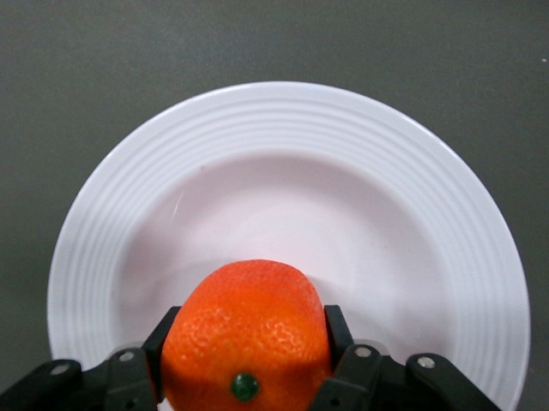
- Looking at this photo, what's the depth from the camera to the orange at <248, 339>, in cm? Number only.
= 11
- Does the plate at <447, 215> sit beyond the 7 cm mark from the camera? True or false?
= true
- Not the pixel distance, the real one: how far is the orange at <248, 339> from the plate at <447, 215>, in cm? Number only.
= 10
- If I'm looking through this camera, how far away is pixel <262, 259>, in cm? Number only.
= 16
